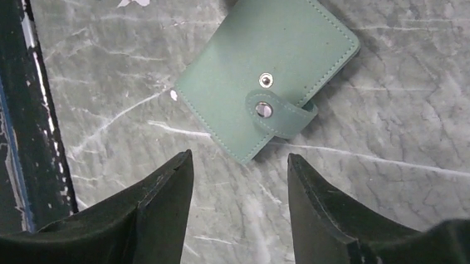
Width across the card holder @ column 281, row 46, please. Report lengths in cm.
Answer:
About 10.5 centimetres, judging by the image.
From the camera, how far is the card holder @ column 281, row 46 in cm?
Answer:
It's roughly 21.2 centimetres from the lens.
